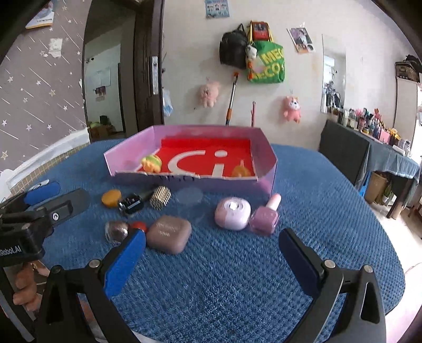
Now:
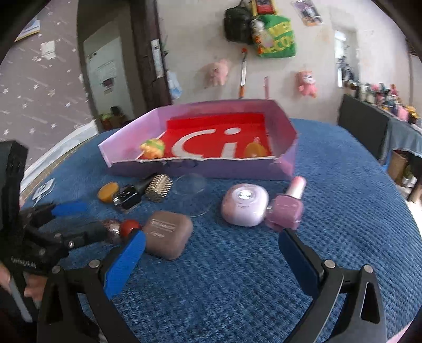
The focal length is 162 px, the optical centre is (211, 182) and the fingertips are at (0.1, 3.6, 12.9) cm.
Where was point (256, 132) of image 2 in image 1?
[241, 156]
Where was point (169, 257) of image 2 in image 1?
[173, 252]
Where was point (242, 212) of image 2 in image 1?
[231, 219]
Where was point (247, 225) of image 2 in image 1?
[234, 229]
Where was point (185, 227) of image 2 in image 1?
[186, 229]
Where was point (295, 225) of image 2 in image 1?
[272, 230]
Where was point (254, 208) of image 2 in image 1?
[240, 216]
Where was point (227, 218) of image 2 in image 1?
[219, 223]
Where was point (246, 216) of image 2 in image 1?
[234, 222]
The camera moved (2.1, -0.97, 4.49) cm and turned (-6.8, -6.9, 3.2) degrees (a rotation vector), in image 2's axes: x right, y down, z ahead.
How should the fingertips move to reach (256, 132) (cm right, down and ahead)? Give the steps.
Match in image 1: (241, 156)
Lens distortion: small
Corrected for the turn = (241, 156) rotated by (6.8, 6.9, -3.2) degrees = (261, 132)
Parallax in x = 261 - 256 = 5 px, too small to triangulate
Depth ≈ 33.0 cm
Right of the camera ≈ 9.7 cm
Down from the camera ≈ -10.9 cm
From the fingertips = (right, down, depth) - fingertips = (9.7, -10.9, 33.0) - (0.1, 3.6, 12.9) = (9.6, -14.5, 20.1) cm
Between the fingers? no
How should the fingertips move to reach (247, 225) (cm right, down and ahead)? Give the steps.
Match in image 1: (234, 229)
Lens distortion: small
Corrected for the turn = (234, 229) rotated by (6.8, 6.9, -3.2) degrees = (256, 208)
Parallax in y = 208 - 225 = -17 px
Pixels from centre = 208 - 182 = 26 px
Depth = (focal length × move down - pixels from centre × move ahead) / parallax = (162 × (-0.97) - 26 × 4.49) / (-17) = (-157.14 - 116.74) / (-17) = -273.88 / (-17) = 16.1 cm
Right of the camera ≈ 3.7 cm
Down from the camera ≈ 4.4 cm
From the fingertips = (right, down, depth) - fingertips = (3.7, 4.4, 16.1) - (0.1, 3.6, 12.9) = (3.6, 0.8, 3.2) cm
Between the fingers? no
